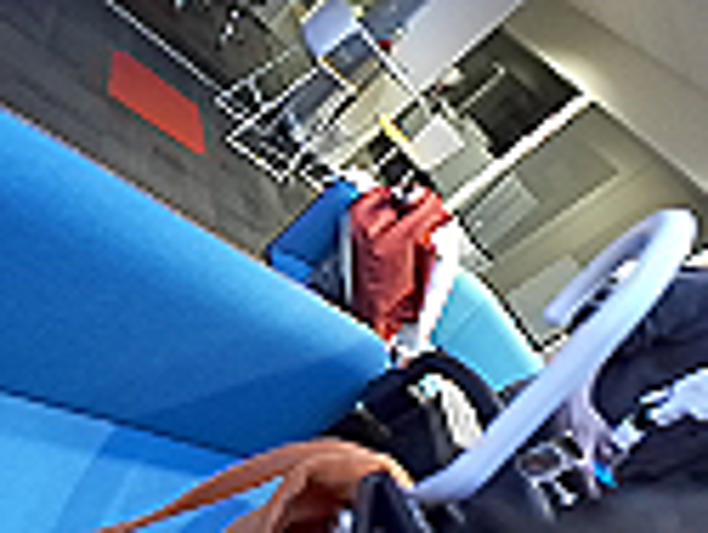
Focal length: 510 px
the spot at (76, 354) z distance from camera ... 67.7 centimetres
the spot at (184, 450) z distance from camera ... 85.2 centimetres
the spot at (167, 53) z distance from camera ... 348.0 centimetres
